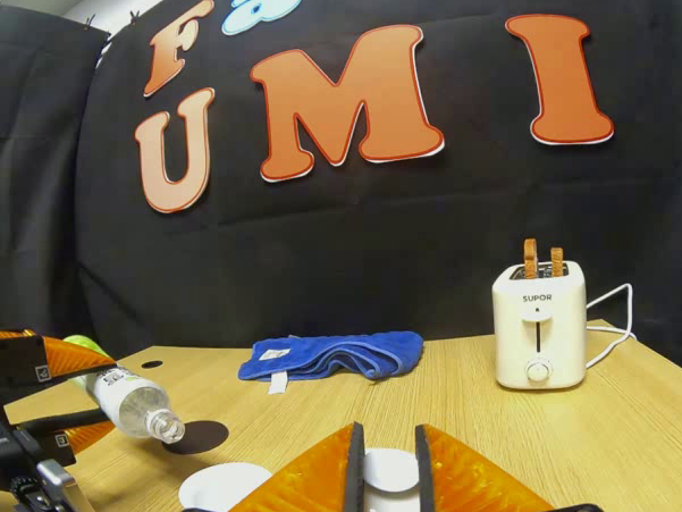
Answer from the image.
Question: How much distance separates the camera from pixel x=653, y=425?
Answer: The camera is 21.7 centimetres from pixel x=653, y=425.

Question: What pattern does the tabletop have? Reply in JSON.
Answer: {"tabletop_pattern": "wood grain"}

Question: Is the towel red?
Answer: No, the towel is blue.

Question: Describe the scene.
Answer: A light wooden table stands in front of a black backdrop decorated with large letters. On it are a small kitchen appliance with bread sticking out of the top, a folded cloth and some white round items near the front. At the left, a gripper with orange fingers holds a clear bottle, and another pair of orange fingers is at the bottom of the view.

Question: Check the photo: how much farther is pixel x=319, y=265 than the blue cloth at pixel x=325, y=354?
Answer: I'd say 11.1 centimetres.

Question: Find the distance between the wooden table at pixel x=654, y=464 and the camera.
Answer: That's 16.5 centimetres.

Question: Depth reading at the cream toaster at pixel x=538, y=337?
Answer: Roughly 36.4 centimetres.

